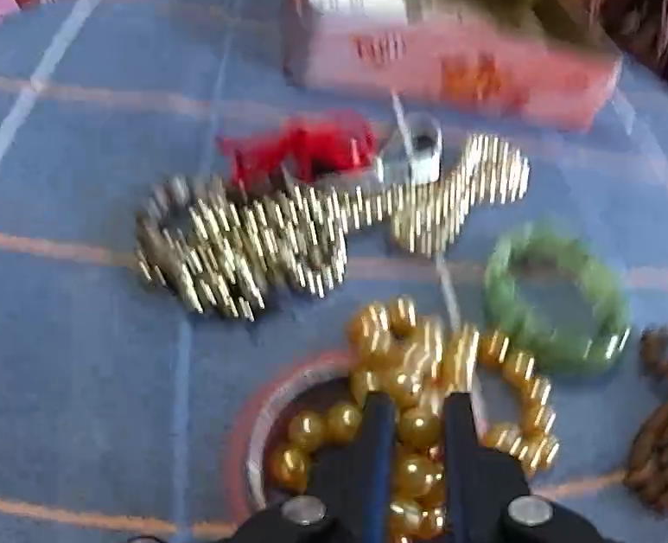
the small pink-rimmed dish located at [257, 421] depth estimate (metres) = 0.13
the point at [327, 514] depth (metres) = 0.08
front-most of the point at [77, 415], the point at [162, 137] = point at [77, 415]
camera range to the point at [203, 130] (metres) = 0.22
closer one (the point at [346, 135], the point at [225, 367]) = point at [225, 367]
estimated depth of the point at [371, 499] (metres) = 0.08
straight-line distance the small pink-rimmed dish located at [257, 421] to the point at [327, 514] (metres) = 0.06
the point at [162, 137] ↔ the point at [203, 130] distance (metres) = 0.02
